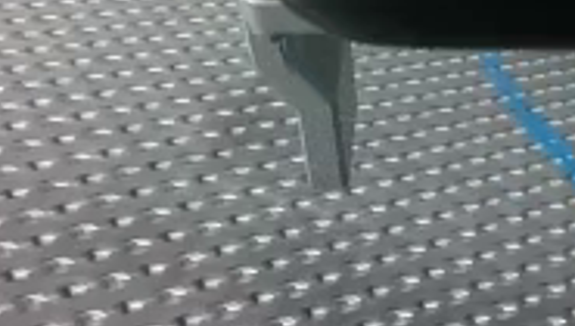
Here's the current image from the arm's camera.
i need the depth for the spot at pixel (371, 23)
Options: 9.2 cm | 17.1 cm
Answer: 9.2 cm
Okay, the spot at pixel (54, 305) versus the spot at pixel (147, 23): which one's closer to the camera?
Options: the spot at pixel (54, 305) | the spot at pixel (147, 23)
Answer: the spot at pixel (54, 305)
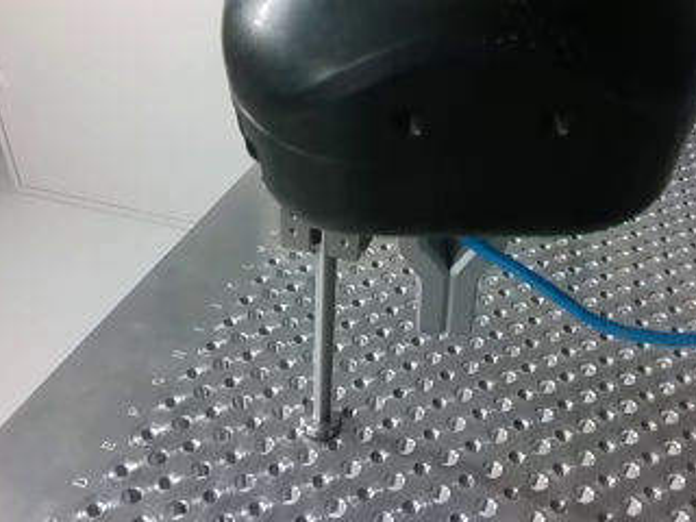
i need the depth for the post located at (322, 351)
Options: 27.6 cm | 88.9 cm | 49.6 cm
Answer: 27.6 cm
Okay, the spot at pixel (468, 392) versus the spot at pixel (14, 299): which one's closer to the camera?
Options: the spot at pixel (14, 299) | the spot at pixel (468, 392)
Answer: the spot at pixel (468, 392)
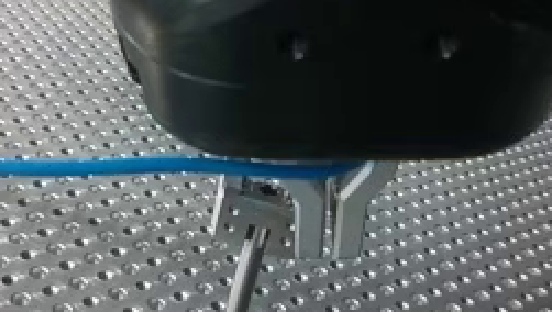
i need the depth for the spot at pixel (185, 234)
Options: 38.8 cm | 10.3 cm | 20.0 cm
Answer: 38.8 cm
Okay, the spot at pixel (113, 132) versus the spot at pixel (146, 275): which one's closer to the camera?
Options: the spot at pixel (113, 132) | the spot at pixel (146, 275)
Answer: the spot at pixel (146, 275)
